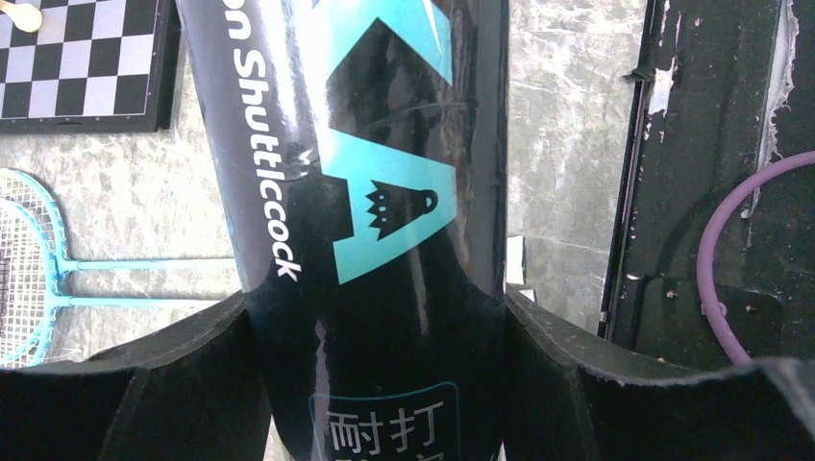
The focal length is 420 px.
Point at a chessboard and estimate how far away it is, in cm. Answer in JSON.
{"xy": [86, 69], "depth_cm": 37.6}
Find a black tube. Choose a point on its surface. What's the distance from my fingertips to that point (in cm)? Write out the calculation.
Where the fingertips would meet: pixel (389, 282), depth ≈ 14.9 cm
Black tube: pixel (352, 88), depth ≈ 6.2 cm
Forward = object depth - fingertip depth = 6.2 - 14.9 = -8.7 cm
Right of the fingertips ≈ -0.2 cm
Down from the fingertips ≈ -3.9 cm
Total distance = sqrt(forward^2 + right^2 + down^2) = sqrt((-8.7)^2 + (-0.2)^2 + (-3.9)^2) = 9.5 cm
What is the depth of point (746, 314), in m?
0.235
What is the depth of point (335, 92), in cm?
6.3
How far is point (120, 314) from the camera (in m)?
0.369
